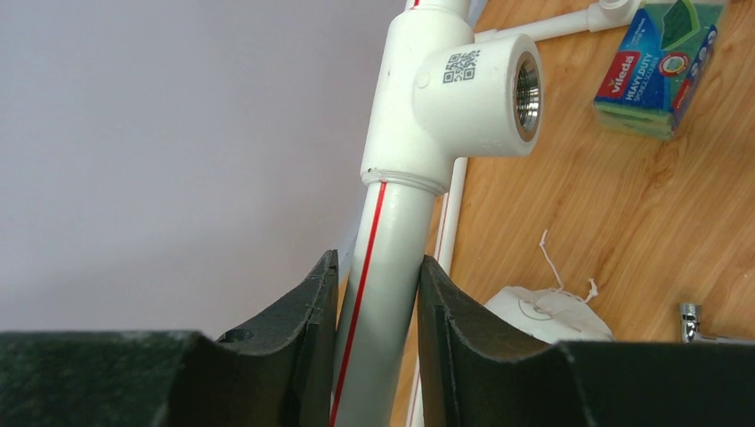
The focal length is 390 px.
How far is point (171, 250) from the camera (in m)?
0.486
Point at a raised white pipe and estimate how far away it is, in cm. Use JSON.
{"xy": [377, 294], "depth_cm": 12.3}
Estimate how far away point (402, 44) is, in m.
0.128
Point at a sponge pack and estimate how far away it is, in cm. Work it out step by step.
Position in the image: (660, 72)
Edges: (621, 41), (700, 78)
Size in the image = √((700 - 621)² + (78 - 41)²) = 87 px
Actual size ≈ 8.4 cm
Distance = focal length × actual size / size in the image = 390 × 8.4 / 87 = 37.7 cm
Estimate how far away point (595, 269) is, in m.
0.434
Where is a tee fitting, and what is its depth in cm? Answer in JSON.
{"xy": [464, 89], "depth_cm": 11.0}
